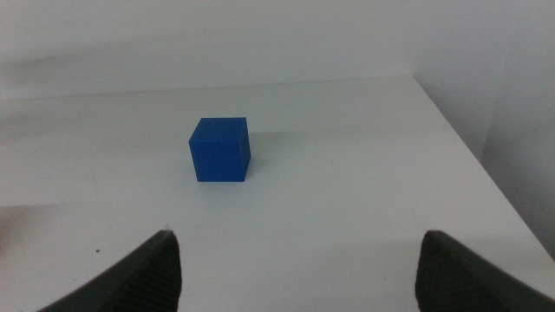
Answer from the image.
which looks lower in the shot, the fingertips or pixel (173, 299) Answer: pixel (173, 299)
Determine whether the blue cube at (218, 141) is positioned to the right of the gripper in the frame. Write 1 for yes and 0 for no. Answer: 0
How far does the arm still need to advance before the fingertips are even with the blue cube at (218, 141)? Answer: 26.3 centimetres
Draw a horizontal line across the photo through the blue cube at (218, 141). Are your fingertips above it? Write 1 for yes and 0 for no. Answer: 0
